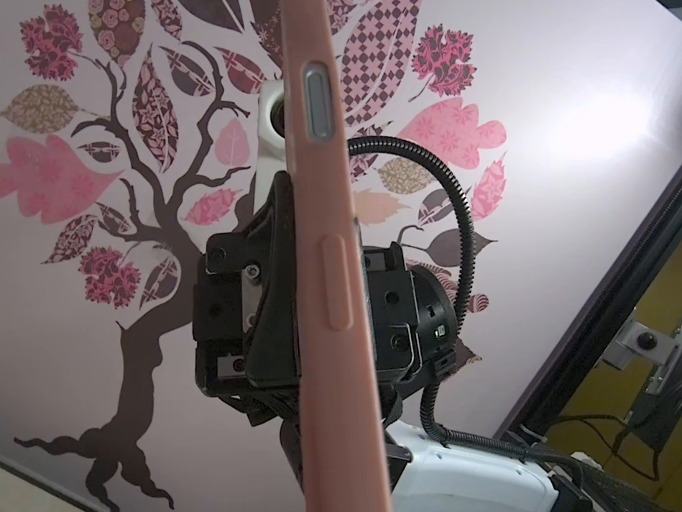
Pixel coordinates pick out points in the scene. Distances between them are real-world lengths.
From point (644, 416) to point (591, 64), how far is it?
16.92 inches

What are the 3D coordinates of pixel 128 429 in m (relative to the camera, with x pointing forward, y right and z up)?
(0.675, -0.318, -0.243)

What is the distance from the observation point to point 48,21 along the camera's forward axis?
617mm

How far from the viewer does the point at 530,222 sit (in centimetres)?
71.3

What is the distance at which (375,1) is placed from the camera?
66.2 cm

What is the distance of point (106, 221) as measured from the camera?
645 mm

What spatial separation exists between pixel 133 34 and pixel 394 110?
35.2 cm

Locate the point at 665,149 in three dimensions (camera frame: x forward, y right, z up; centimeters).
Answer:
(72.4, 44.3, 13.1)

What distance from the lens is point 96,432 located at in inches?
26.37

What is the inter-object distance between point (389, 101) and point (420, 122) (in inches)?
1.96

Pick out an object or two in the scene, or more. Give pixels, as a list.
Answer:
- pink phone case [341, 342]

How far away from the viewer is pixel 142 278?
2.159 ft

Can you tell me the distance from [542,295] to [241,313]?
61.7cm

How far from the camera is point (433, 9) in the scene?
671 millimetres

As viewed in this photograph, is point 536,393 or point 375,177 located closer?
point 375,177

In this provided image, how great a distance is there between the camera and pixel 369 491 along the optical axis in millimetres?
67

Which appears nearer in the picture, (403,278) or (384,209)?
(403,278)

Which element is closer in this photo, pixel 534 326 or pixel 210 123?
pixel 210 123
